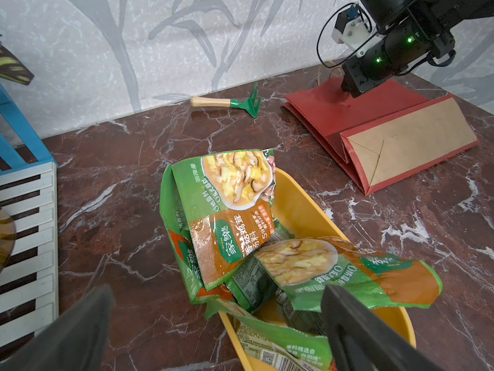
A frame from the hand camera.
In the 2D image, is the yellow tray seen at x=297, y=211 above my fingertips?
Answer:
yes
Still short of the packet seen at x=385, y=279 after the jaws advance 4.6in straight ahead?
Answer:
no
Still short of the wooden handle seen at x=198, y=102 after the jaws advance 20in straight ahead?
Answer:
no
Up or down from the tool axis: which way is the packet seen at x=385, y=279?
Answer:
down
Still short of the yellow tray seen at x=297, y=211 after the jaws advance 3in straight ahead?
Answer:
yes
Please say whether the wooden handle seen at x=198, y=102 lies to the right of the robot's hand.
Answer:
no
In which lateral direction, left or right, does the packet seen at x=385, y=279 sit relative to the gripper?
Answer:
right
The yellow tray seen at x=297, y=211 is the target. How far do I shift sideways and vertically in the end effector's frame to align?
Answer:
113mm right, then 95mm down
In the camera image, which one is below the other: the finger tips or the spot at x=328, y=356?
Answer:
the spot at x=328, y=356
